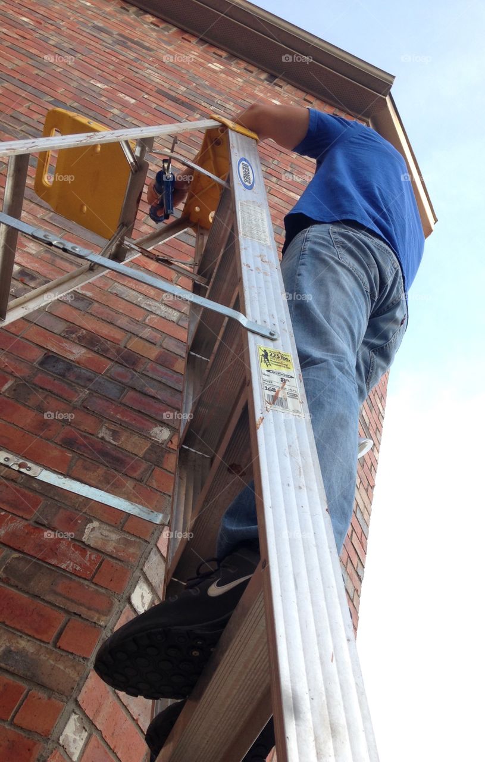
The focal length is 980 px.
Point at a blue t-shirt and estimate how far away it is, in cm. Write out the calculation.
Location: (359, 187)
Edges: (309, 109), (420, 261)
Span in the image = √((420 - 309)² + (261 - 109)²) = 188 px
Physical span ≈ 43.2 cm
Depth = focal length × physical span / span in the image = 980 × 43.2 / 188 = 225.2 cm
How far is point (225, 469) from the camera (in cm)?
180.6
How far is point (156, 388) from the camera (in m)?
2.670
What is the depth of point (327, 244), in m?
1.995
